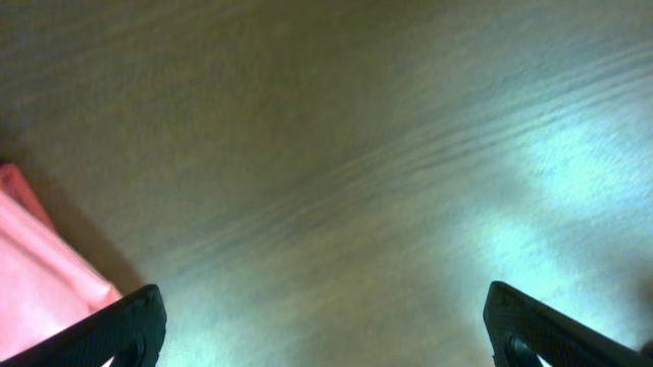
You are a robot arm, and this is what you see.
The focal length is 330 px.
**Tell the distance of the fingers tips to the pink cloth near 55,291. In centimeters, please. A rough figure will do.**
24 centimetres

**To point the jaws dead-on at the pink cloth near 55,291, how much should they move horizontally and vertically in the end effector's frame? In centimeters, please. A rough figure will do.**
19 centimetres left, 10 centimetres down

